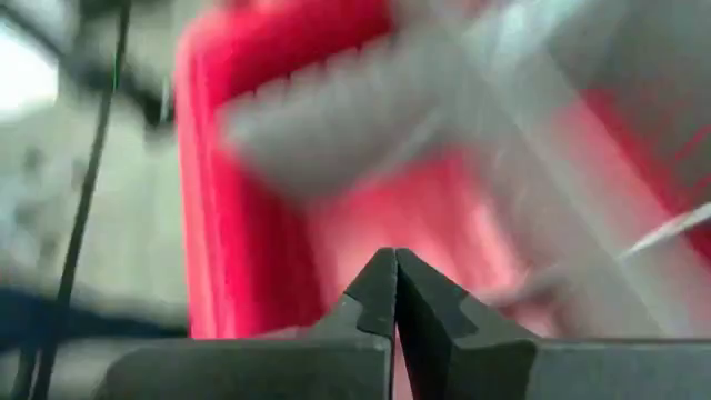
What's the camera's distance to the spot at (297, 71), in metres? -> 0.400 m
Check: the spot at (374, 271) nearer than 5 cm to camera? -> No
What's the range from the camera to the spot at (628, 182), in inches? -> 14.8 in
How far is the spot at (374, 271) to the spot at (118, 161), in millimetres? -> 2004 mm
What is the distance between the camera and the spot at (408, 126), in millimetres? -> 387 mm
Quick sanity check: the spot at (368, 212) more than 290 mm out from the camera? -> Yes
